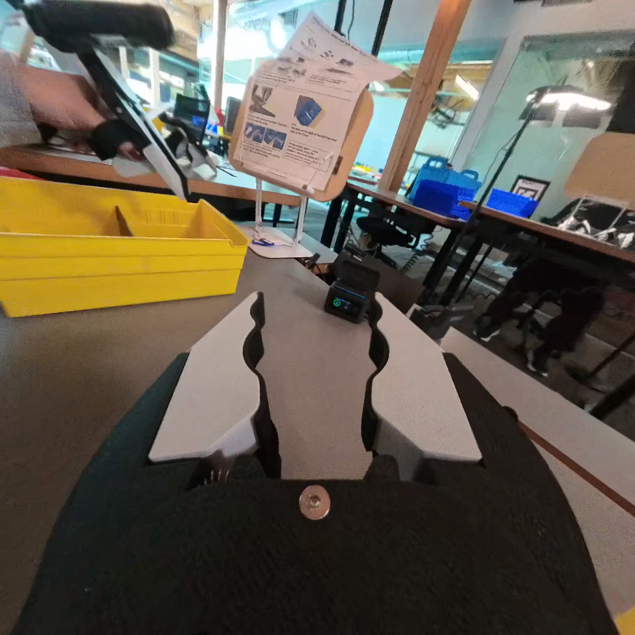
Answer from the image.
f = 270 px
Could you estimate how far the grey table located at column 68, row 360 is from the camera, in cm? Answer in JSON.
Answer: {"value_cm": 27.3}
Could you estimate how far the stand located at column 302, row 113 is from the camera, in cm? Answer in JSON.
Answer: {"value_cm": 59.9}
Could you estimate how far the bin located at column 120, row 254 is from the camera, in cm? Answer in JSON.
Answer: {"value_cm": 31.8}
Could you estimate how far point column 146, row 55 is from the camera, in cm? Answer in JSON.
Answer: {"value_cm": 470.0}
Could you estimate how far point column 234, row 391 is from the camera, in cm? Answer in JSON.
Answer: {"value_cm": 7.8}
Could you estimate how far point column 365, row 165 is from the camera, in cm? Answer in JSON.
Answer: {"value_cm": 453.7}
